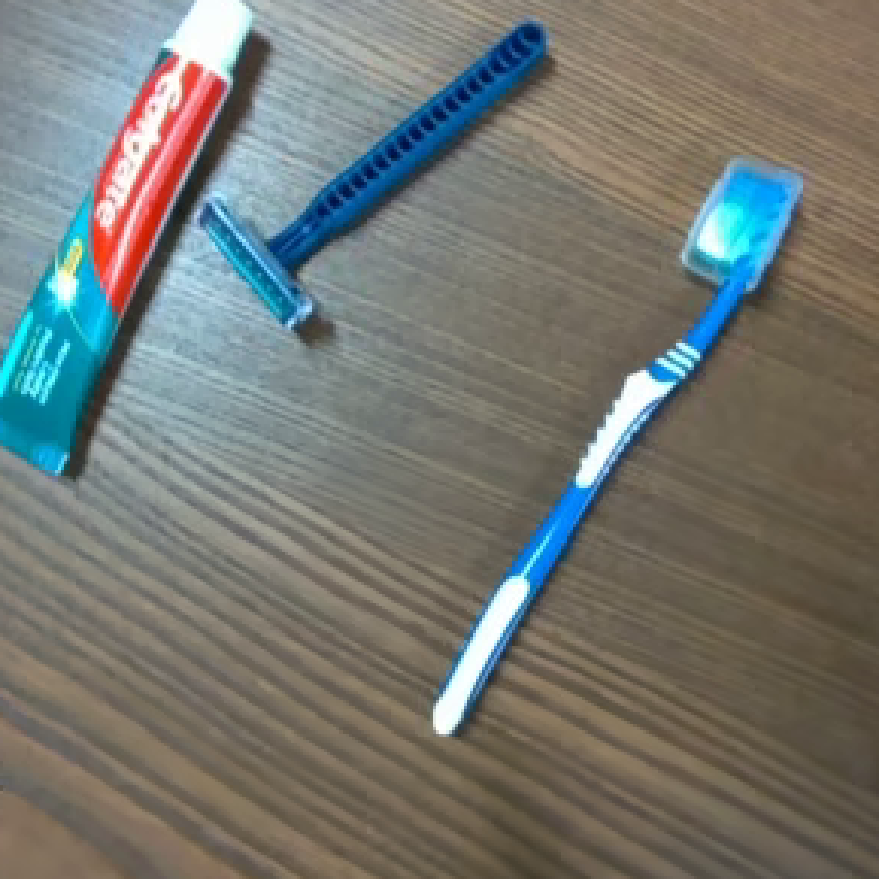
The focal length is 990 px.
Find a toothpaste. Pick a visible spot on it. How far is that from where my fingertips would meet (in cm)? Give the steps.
Where the fingertips would meet: pixel (454, 760), depth ≈ 9.5 cm
Toothpaste: pixel (28, 410), depth ≈ 28.1 cm
Forward = object depth − fingertip depth = 28.1 − 9.5 = 18.6 cm
Right of the fingertips ≈ -12.4 cm
Down from the fingertips ≈ -3.4 cm
Distance = √(forward² + right² + down²) = √(18.6² + (-12.4)² + (-3.4)²) = 22.6 cm
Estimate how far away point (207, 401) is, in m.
0.289
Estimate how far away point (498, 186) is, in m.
0.293
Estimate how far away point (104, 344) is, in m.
0.280
